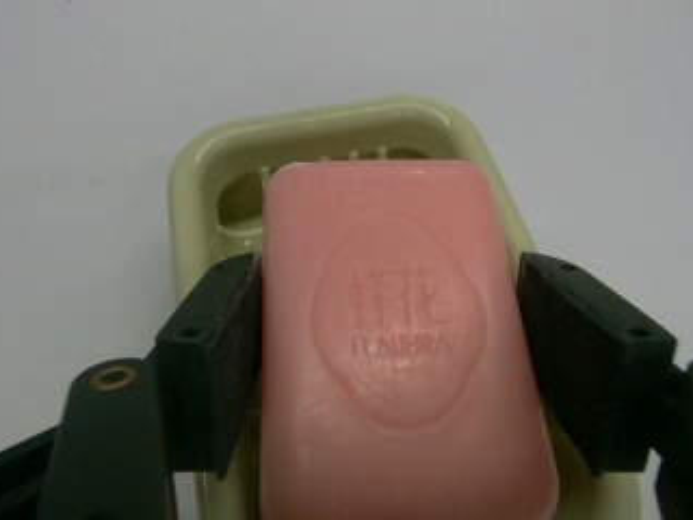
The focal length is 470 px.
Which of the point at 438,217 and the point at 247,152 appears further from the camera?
the point at 247,152

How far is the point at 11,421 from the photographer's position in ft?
0.396

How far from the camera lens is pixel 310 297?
7.8 cm

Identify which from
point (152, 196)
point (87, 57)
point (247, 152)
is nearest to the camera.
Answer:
point (247, 152)

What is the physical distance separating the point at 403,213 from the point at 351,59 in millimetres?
122

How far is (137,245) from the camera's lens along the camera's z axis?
14.5cm

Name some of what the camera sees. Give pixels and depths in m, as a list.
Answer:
- pink soap (406, 334): 0.075 m

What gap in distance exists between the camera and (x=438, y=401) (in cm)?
7.2

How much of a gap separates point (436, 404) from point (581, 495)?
3.3cm

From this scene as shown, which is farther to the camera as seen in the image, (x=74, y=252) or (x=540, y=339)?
(x=74, y=252)

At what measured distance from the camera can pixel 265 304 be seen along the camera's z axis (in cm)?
8.2

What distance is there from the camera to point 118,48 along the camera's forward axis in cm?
18.2

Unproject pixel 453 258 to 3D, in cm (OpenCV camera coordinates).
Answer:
(1.8, 0.0, 8.1)

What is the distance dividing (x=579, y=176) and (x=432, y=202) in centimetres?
10.3

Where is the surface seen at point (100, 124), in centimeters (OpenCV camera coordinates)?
(-8.7, -4.8, 16.5)

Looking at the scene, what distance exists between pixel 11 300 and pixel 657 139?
222mm

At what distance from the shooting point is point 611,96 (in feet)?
0.593

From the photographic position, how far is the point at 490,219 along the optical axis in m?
0.087
